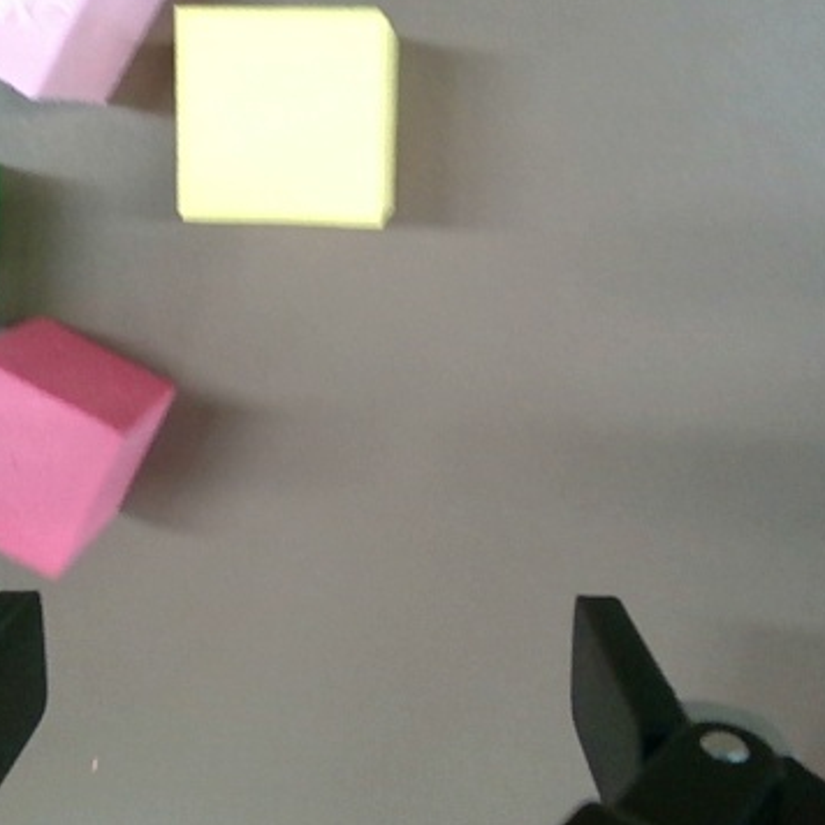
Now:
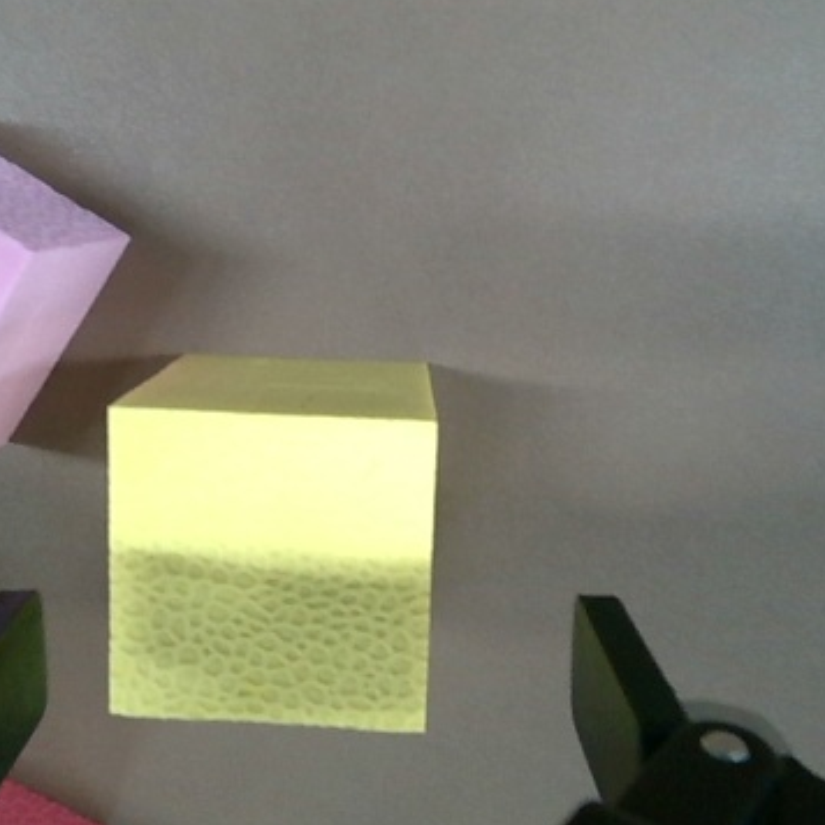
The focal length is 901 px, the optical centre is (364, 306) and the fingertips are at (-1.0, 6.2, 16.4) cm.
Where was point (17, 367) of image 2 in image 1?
[116, 20]
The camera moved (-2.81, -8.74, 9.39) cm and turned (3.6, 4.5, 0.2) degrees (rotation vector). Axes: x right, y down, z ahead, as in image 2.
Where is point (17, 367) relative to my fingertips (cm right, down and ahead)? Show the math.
Match in image 1: (116, 20)
Lens distortion: small
With the camera's turn undone = (116, 20) rotated by (-3.6, -4.5, -0.2) degrees = (42, 76)
Parallax in y = 76 - 367 = -291 px
Pixels from centre = 76 - 306 = -230 px
Depth = (focal length * move down - pixels from centre * move ahead) / parallax = (901 * (-8.74) - (-230) * 9.39) / (-291) = (-7874.74 - (-2159.7)) / (-291) = -5715.04 / (-291) = 19.6 cm
Right of the camera = (x - centre x) * depth / focal length = (17 - 364) * 19.6 / 901 = -7.5 cm
Down from the camera = (y - centre y) * depth / focal length = (367 - 306) * 19.6 / 901 = 1.3 cm
Offset = (right, down, depth) - fingertips = (-7.5, 1.3, 19.6) - (-1.0, 6.2, 16.4) = (-6.5, -4.9, 3.2) cm
Between the fingers? no
